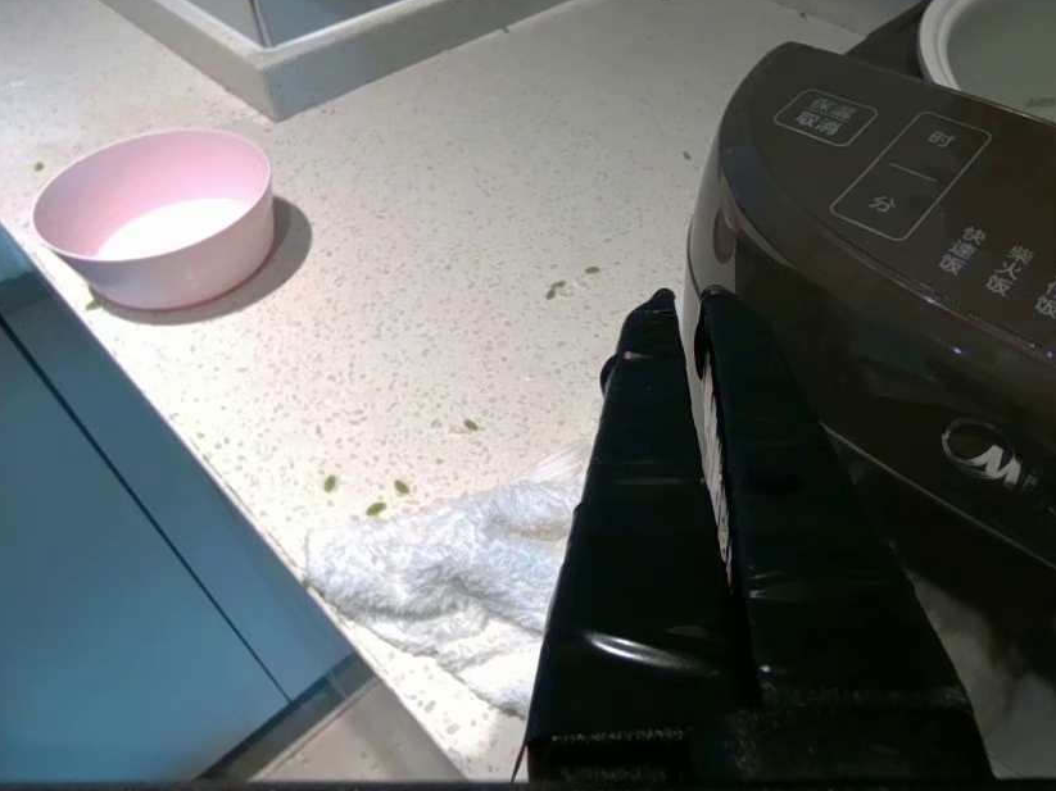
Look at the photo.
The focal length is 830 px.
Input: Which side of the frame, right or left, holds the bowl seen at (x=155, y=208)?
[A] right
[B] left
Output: [B] left
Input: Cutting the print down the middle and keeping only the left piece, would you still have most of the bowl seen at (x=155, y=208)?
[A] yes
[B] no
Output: [A] yes
